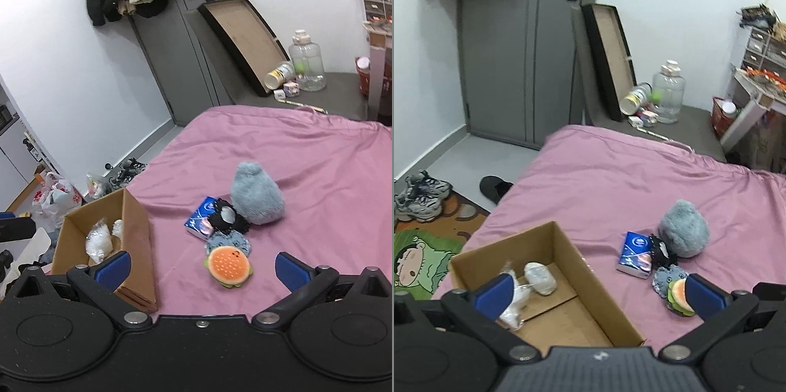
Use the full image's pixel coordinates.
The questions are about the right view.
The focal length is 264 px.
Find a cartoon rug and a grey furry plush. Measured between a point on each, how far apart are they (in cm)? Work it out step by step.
Cartoon rug: pixel (413, 263), depth ≈ 84.2 cm
Grey furry plush: pixel (683, 229), depth ≈ 40.4 cm
Offset across the image ≈ 89.4 cm
Depth offset = 84.2 − 40.4 = 43.8 cm
Straight-line distance = √(offset across the image² + depth offset²) = √(89.4² + 43.8²) = 99.6 cm
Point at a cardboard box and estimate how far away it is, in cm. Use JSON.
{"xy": [569, 256], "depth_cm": 34.8}
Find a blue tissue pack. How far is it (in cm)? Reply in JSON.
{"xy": [636, 254], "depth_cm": 41.9}
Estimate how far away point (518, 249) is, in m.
0.349
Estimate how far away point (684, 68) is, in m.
0.977
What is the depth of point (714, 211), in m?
0.524
